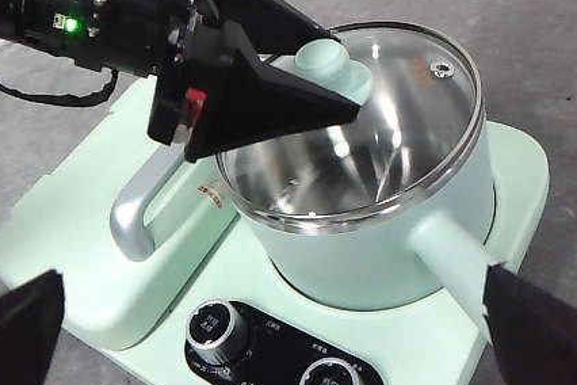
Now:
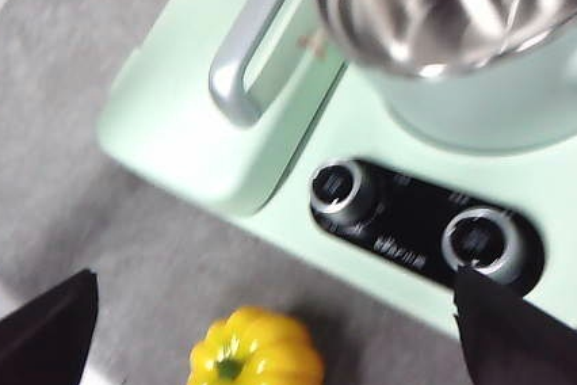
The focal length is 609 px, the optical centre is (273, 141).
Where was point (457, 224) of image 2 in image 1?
[313, 370]
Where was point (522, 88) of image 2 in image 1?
[373, 253]
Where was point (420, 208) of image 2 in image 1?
[284, 355]
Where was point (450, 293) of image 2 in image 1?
out of view
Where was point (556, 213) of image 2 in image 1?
[397, 369]
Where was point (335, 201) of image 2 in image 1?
[209, 340]
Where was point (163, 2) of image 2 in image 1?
[81, 137]
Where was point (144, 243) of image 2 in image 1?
hidden
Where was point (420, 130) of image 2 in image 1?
[293, 282]
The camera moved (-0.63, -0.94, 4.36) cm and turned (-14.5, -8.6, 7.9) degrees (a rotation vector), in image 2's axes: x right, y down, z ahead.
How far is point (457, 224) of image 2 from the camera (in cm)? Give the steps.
Same point in image 1: (313, 370)
Lens distortion: small
Corrected for the turn = (313, 370) rotated by (14.5, 8.6, -7.9) degrees = (421, 196)
Parallax in x = 421 - 457 = -36 px
Pixels from centre = 421 - 273 = 148 px
Depth = (focal length × move right - pixels from centre × move ahead) / parallax = (609 × (-0.63) - 148 × 4.36) / (-36) = (-383.67 - 645.28) / (-36) = -1028.95 / (-36) = 28.6 cm
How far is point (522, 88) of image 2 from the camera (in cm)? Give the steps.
Same point in image 1: (373, 253)
Lens distortion: small
Corrected for the turn = (373, 253) rotated by (14.5, 8.6, -7.9) degrees = (473, 77)
Parallax in x = 473 - 522 = -49 px
Pixels from centre = 473 - 273 = 200 px
Depth = (focal length × move right - pixels from centre × move ahead) / parallax = (609 × (-0.63) - 200 × 4.36) / (-49) = (-383.67 - 872) / (-49) = -1255.67 / (-49) = 25.6 cm
